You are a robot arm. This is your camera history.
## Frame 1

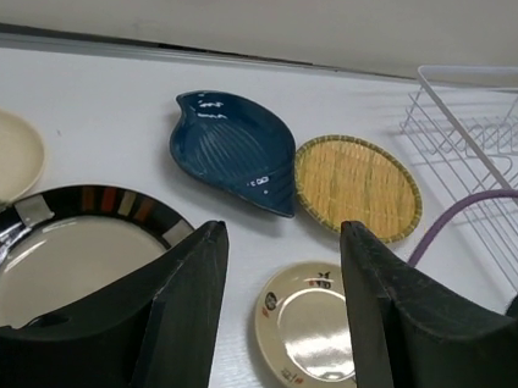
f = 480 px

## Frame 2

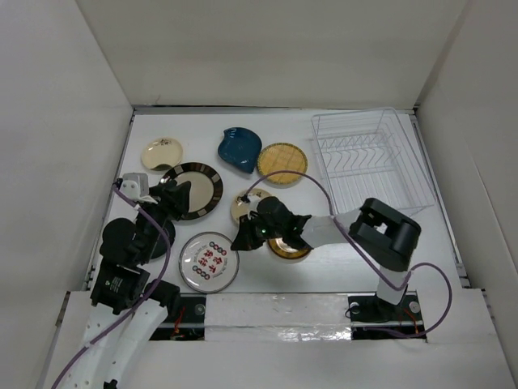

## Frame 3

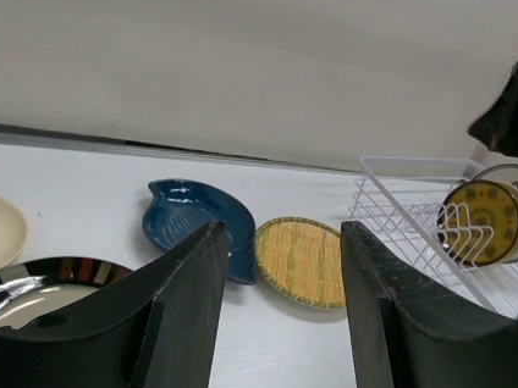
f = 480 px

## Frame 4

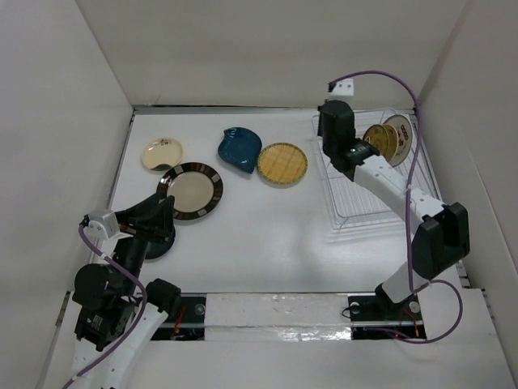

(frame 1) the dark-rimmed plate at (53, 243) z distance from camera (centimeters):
46.3
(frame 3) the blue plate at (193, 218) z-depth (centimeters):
69.7
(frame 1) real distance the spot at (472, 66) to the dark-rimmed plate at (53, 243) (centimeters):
81.2
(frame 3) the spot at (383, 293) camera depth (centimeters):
8.6
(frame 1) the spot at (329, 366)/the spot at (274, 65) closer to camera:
spot at (329, 366)
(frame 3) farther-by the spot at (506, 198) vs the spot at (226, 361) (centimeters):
25.7
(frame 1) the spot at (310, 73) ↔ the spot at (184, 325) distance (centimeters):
72.6
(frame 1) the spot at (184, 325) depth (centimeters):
9.8
